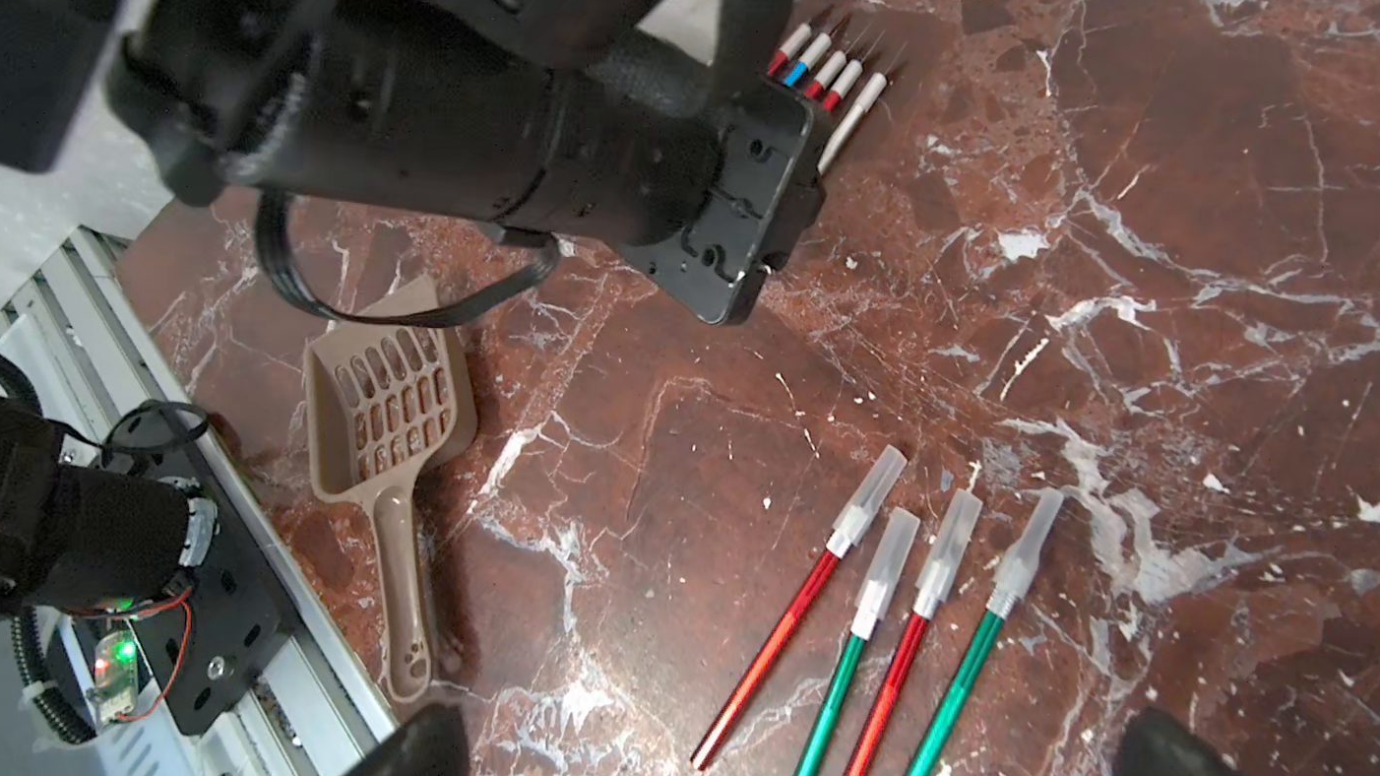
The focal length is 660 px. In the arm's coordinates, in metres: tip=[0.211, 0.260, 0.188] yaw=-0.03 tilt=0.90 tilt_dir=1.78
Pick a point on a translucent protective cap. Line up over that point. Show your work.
Translucent protective cap: at (883, 477)
Spot straight below the gripper: (922, 689)
Gap right in the picture ≈ -0.009 m
Gap up in the picture ≈ 0.075 m
Picture right, in the arm's axes = (cos(yaw), sin(yaw)) = (cos(-0.03), sin(-0.03)) = (1.000, -0.030)
Picture up, in the arm's axes = (-sin(yaw), cos(yaw)) = (0.030, 1.000)
Move = gap right × picture right + gap up × picture up = -0.009 × (1.000, -0.030) + 0.075 × (0.030, 1.000) = (-0.007, 0.075) m
New position = tip + move = (0.211, 0.260) + (-0.007, 0.075) = (0.204, 0.335) m
Distance to move = √((-0.007)² + 0.075²) = 0.075 m
Already lined up (within 0.02 m)? 0.075 ≥ 0.02, so no
